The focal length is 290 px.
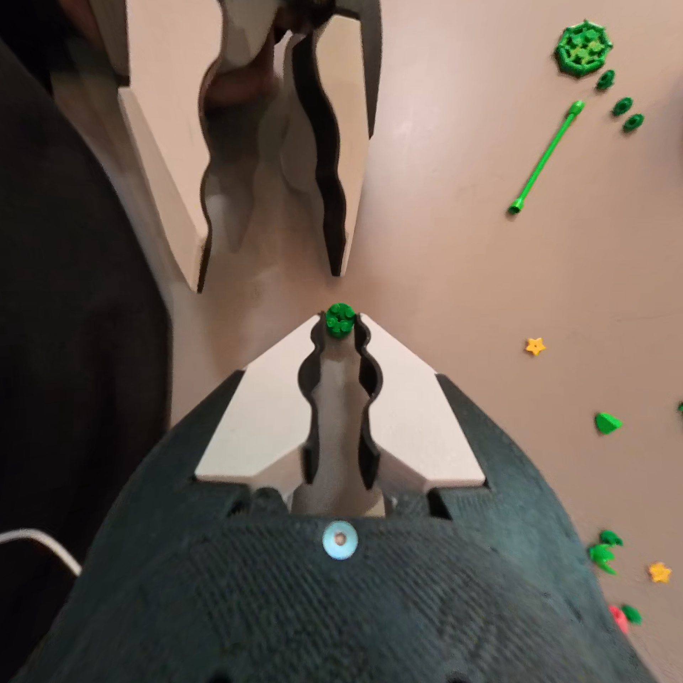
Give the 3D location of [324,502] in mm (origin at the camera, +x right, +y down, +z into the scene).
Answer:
(-10, 97, 173)

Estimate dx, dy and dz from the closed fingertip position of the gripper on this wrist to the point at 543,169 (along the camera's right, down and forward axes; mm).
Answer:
(117, -86, 14)

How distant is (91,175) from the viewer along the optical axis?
160mm

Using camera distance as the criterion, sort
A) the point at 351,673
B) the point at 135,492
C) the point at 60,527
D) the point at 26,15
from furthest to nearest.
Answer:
1. the point at 26,15
2. the point at 60,527
3. the point at 135,492
4. the point at 351,673

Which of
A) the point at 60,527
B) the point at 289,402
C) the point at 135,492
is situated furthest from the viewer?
the point at 60,527

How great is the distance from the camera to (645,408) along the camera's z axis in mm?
163

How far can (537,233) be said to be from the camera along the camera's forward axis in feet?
0.548

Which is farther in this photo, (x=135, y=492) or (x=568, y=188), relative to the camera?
(x=568, y=188)

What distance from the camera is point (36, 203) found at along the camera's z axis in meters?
0.134

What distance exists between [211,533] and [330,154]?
0.472 ft

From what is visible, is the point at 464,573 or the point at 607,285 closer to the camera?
the point at 464,573

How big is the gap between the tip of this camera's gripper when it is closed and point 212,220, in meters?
0.104

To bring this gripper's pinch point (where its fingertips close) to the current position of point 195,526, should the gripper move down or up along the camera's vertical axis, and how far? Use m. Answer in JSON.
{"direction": "down", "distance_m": 0.050}

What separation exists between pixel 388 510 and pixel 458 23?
11.07 inches

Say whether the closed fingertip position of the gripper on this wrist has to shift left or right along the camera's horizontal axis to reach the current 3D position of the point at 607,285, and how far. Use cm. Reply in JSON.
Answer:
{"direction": "right", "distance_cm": 15.2}

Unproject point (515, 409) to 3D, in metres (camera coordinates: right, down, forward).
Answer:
(0.102, 0.040, 0.167)

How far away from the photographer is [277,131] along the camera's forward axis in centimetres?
17.6

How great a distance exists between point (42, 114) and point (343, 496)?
25.6 centimetres

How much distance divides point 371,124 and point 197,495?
157 mm

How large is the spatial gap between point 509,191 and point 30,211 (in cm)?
24.6

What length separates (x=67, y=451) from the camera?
0.138 m

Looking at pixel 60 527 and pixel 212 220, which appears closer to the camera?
pixel 60 527

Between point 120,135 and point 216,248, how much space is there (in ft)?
0.312

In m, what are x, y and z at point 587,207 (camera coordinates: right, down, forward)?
(0.142, -0.077, 0.165)

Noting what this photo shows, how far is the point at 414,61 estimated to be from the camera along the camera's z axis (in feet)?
0.563

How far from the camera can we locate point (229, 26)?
0.368 ft

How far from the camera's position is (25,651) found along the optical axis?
13.2 cm
